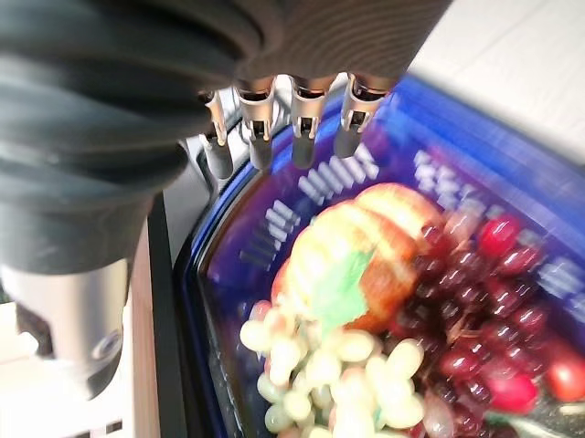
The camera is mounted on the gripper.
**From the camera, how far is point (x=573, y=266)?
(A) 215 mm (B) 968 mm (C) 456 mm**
(A)

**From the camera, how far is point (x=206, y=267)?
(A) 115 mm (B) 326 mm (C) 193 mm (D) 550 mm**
(B)

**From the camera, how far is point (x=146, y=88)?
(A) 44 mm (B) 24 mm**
(A)

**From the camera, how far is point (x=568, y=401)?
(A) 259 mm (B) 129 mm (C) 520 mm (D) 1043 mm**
(A)

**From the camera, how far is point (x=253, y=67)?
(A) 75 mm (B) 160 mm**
(A)

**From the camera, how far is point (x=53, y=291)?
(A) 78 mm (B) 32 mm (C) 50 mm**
(C)

